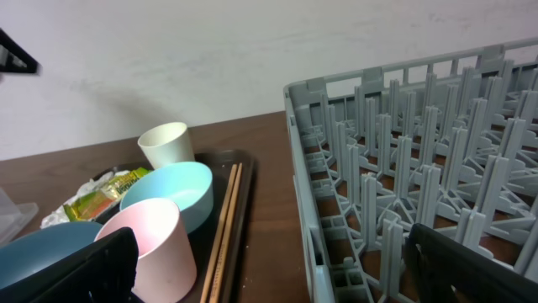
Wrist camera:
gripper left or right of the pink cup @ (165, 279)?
right
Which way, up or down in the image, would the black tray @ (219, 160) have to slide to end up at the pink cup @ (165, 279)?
down
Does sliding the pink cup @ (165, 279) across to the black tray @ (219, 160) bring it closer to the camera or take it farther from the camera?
farther
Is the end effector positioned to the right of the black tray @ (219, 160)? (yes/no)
yes
